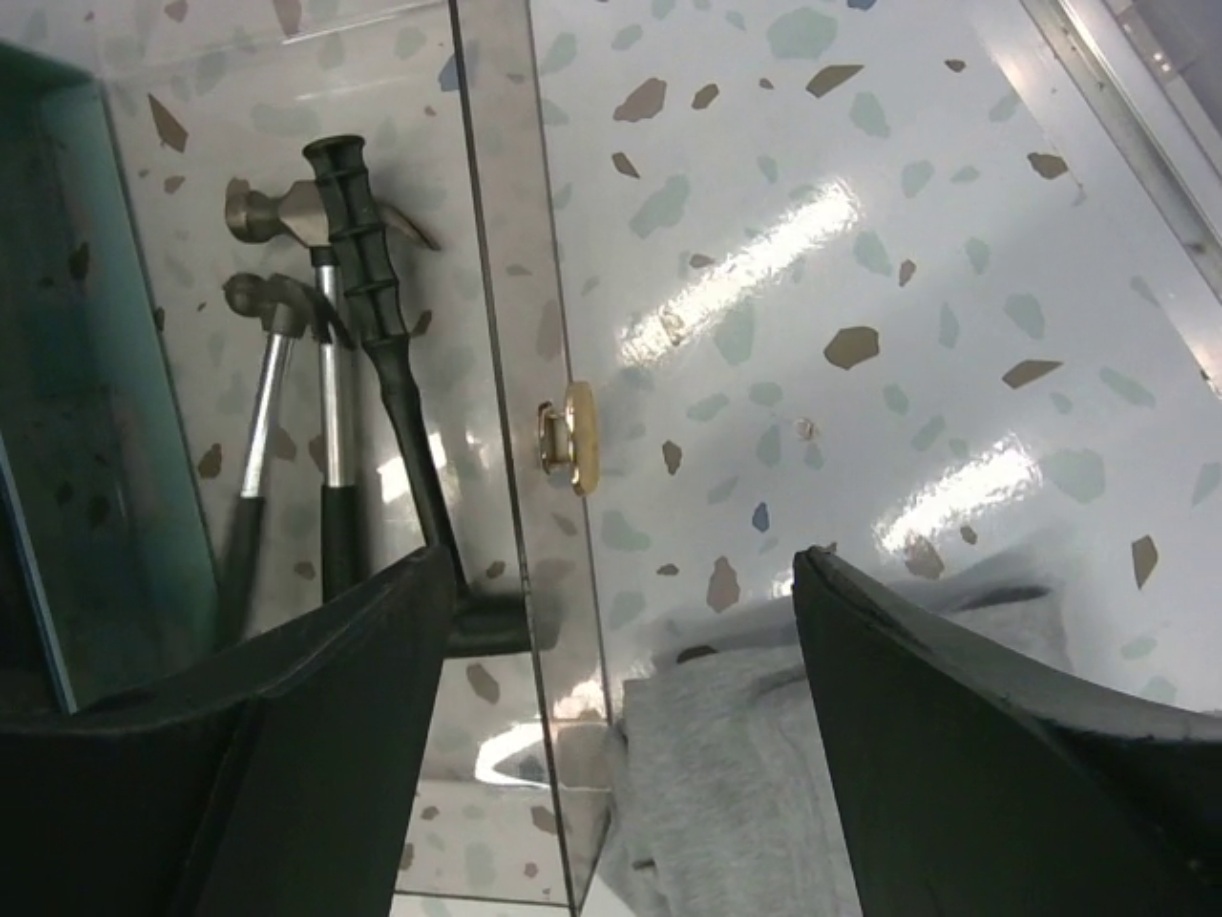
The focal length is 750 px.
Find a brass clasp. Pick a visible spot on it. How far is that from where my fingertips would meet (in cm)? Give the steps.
Where the fingertips would meet: at (619, 560), depth ≈ 14.9 cm
Brass clasp: at (569, 438), depth ≈ 25.3 cm
Forward = object depth − fingertip depth = 25.3 − 14.9 = 10.4 cm
Right of the fingertips ≈ -1.7 cm
Down from the fingertips ≈ -2.9 cm
Straight-line distance = √(forward² + right² + down²) = √(10.4² + (-1.7)² + (-2.9)²) = 10.9 cm
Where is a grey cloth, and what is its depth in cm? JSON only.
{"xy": [718, 788], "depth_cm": 28.1}
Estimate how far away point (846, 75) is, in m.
0.25
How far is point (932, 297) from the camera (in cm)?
25.7
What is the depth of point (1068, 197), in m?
0.24
